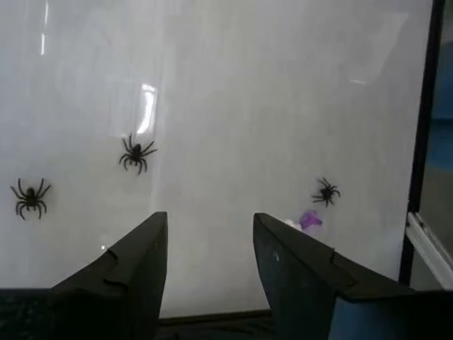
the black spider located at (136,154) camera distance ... 26.5 cm
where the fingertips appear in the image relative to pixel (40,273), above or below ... above
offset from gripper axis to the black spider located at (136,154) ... left 5.2 cm, then down 2.0 cm
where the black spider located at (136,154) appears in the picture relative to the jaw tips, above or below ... above
